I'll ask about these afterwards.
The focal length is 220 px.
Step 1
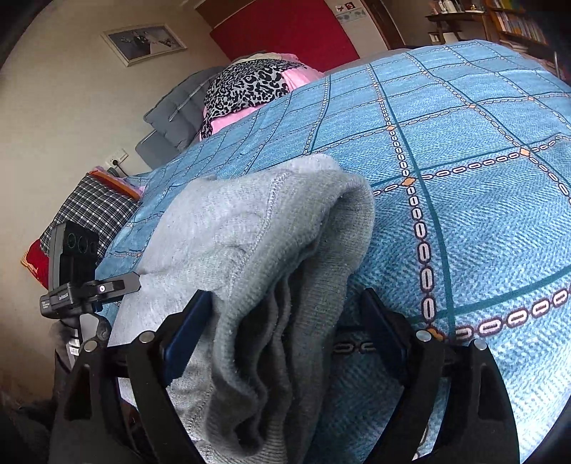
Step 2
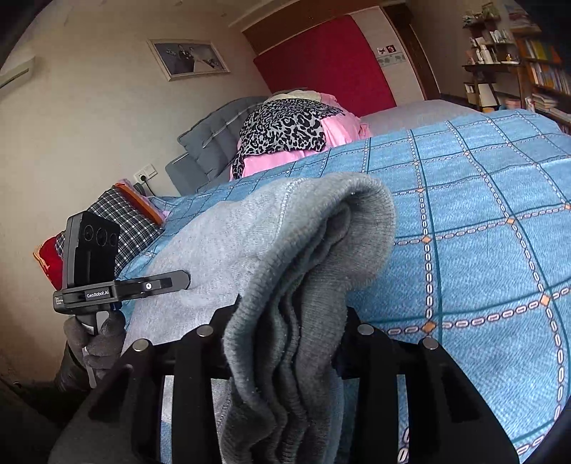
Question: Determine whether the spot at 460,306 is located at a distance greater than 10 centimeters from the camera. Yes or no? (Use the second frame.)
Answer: Yes.

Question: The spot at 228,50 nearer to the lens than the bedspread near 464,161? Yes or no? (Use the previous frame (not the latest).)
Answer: No.

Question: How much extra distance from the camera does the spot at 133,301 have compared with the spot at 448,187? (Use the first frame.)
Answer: 2.8 centimeters.

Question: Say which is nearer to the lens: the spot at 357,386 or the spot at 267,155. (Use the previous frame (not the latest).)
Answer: The spot at 357,386.

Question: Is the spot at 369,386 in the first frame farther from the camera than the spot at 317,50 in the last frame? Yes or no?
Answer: No.

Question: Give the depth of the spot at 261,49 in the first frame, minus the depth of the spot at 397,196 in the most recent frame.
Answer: 218.9 centimeters.

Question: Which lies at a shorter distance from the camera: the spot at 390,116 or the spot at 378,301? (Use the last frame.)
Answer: The spot at 378,301.

